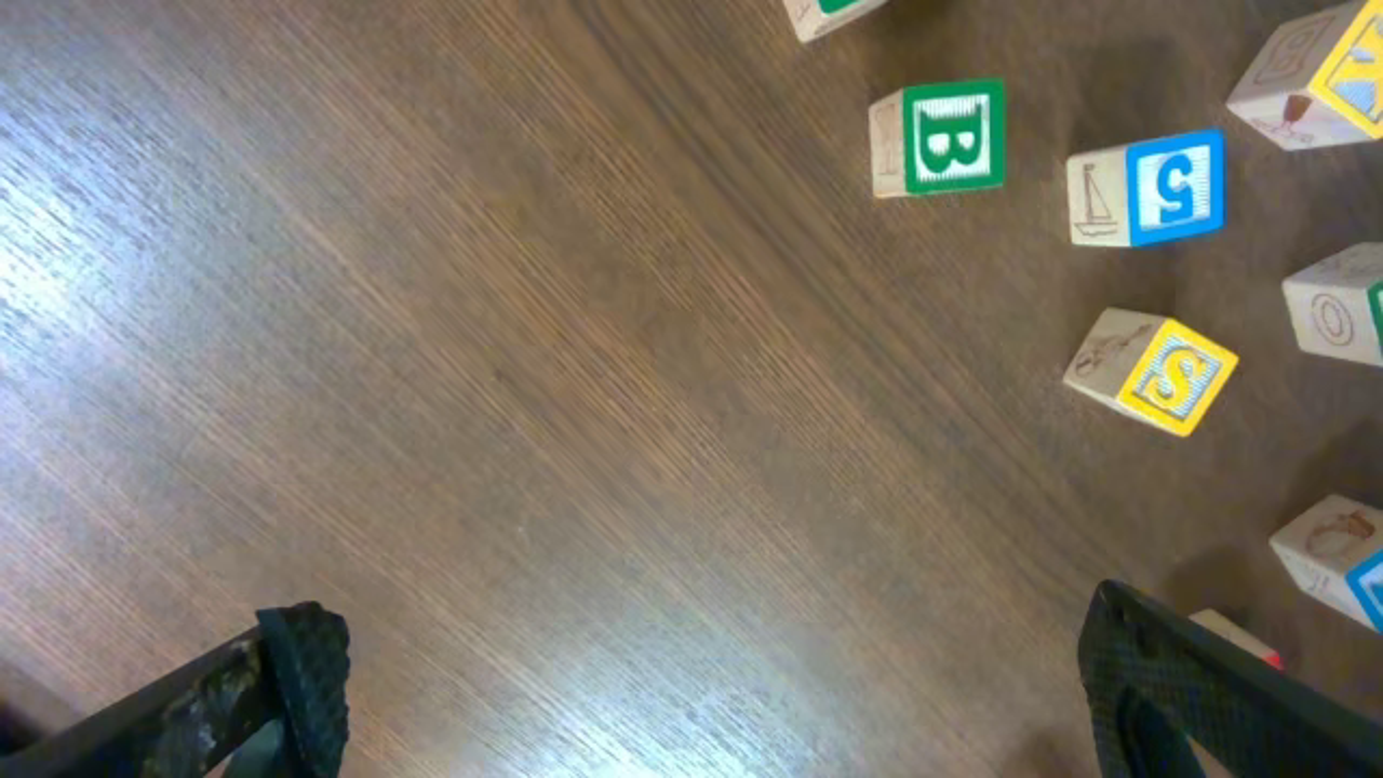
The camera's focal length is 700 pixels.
How far away does the green-edged cube near (938, 119) sit from the point where this was shot? No need to be exact.
about 8 in
0.9 in of clearance, enough for the green-edged cube near (938, 119)? Write 1 for yes and 0 for no.
0
